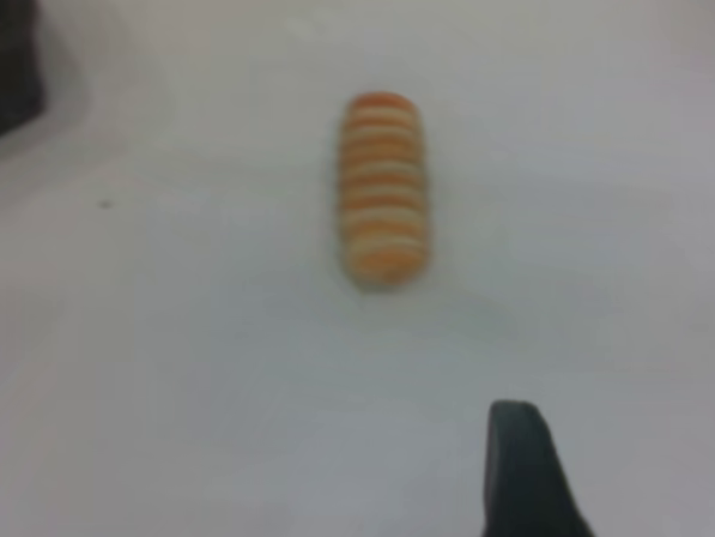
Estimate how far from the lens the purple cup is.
There isn't a purple cup in this view.
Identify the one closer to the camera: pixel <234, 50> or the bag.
The camera can't see the bag from here.
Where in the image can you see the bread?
<383, 185>
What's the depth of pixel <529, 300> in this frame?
49.0 centimetres
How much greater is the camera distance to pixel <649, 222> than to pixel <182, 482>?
8.1 centimetres
